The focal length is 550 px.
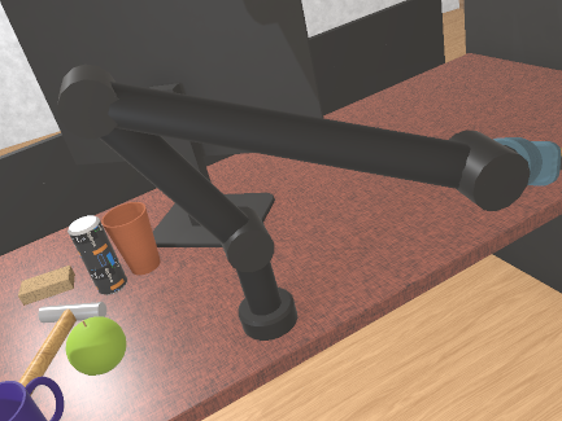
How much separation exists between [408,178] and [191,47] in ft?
1.521

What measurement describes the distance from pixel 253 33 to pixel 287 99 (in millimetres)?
112

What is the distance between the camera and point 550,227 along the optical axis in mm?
1527

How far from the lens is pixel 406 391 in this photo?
1.425m

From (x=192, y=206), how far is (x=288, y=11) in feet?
1.098

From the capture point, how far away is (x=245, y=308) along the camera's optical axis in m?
0.771

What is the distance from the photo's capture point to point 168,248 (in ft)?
3.334

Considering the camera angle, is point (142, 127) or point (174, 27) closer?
point (142, 127)

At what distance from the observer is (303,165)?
3.866 ft

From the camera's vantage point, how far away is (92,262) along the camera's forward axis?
34.98 inches

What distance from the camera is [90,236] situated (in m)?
0.867

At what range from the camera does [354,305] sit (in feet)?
2.565

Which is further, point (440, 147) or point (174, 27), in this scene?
point (174, 27)

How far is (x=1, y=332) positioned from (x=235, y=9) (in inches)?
25.43

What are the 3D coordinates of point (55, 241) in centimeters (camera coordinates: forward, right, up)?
(113.2, -46.9, -6.5)

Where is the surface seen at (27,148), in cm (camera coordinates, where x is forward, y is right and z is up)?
(118.9, -55.1, 13.6)

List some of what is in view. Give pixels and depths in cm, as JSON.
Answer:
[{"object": "box", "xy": [47, 285], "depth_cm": 95.3}, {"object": "hammer", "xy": [36, 368], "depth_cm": 77.7}, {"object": "monitor", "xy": [179, 45], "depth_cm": 86.9}]
